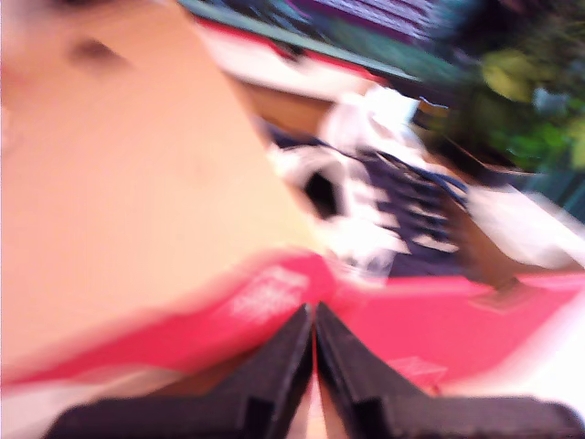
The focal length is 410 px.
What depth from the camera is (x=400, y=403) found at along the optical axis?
5.6cm

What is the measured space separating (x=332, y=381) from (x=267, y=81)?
16.38 inches

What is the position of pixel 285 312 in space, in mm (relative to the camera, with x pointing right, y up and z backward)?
(-7, -34, -167)

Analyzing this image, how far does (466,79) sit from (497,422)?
57.6cm

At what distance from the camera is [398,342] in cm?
21.0

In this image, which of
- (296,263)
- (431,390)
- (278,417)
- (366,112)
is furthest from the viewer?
(366,112)

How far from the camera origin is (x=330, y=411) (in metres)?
0.10

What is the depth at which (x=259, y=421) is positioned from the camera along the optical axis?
0.06 m

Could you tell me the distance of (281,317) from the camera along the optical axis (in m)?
0.17

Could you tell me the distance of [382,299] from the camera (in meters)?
0.18

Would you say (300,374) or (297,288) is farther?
(297,288)

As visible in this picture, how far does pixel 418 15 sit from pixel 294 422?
49.7 cm

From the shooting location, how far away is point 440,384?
27.7 cm

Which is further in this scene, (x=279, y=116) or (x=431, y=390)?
(x=279, y=116)

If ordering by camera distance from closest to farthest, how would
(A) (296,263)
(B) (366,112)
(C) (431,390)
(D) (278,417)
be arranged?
1. (D) (278,417)
2. (A) (296,263)
3. (C) (431,390)
4. (B) (366,112)

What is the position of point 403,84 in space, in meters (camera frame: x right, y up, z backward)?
(0.127, 0.182, -0.526)

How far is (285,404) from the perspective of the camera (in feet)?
0.27

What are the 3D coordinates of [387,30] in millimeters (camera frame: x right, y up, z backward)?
(96, 227, -476)

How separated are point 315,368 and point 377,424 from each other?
6.5 cm

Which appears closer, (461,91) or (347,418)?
(347,418)

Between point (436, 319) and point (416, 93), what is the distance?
1.332 feet

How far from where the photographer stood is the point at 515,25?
36.1 cm
